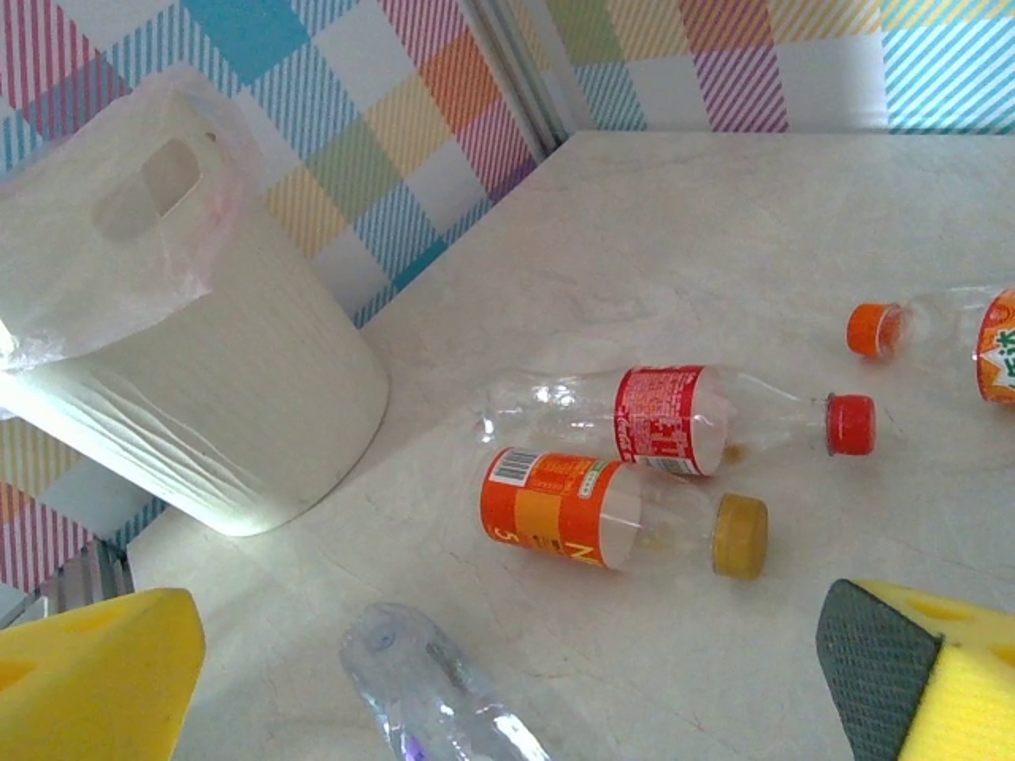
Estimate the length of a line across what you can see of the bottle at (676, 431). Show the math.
Physical span: about 5.9 cm
Edges: (676, 367), (676, 473)
Apparent span = 473 - 367 = 106 px
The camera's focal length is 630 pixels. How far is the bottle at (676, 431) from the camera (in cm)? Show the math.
Depth = focal length * physical span / apparent span = 630 * 5.9 / 106 = 35.1 cm
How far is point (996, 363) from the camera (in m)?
0.286
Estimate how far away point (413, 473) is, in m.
0.494
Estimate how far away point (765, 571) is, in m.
0.314
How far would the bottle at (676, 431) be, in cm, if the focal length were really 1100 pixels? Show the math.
Depth = focal length * physical span / apparent span = 1100 * 5.9 / 106 = 61.2 cm
